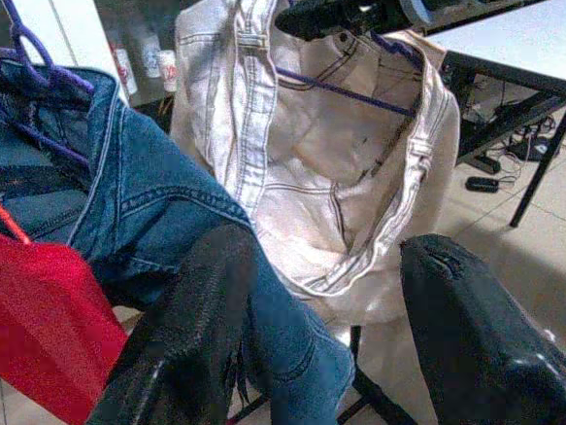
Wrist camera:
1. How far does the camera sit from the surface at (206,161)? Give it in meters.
0.430
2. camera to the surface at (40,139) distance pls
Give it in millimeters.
324
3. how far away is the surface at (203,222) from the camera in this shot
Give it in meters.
0.240
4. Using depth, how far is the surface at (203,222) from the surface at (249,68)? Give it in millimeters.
202
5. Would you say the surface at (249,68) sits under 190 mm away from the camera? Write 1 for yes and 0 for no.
0
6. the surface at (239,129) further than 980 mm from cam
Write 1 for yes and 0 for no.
0
